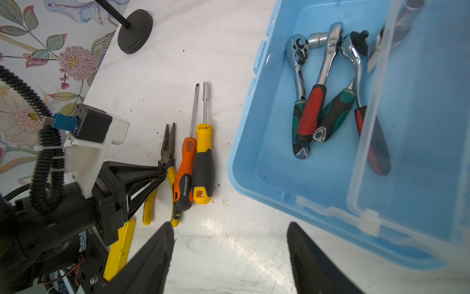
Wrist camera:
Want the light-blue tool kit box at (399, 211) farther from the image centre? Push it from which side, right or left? left
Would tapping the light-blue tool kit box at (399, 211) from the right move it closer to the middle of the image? yes
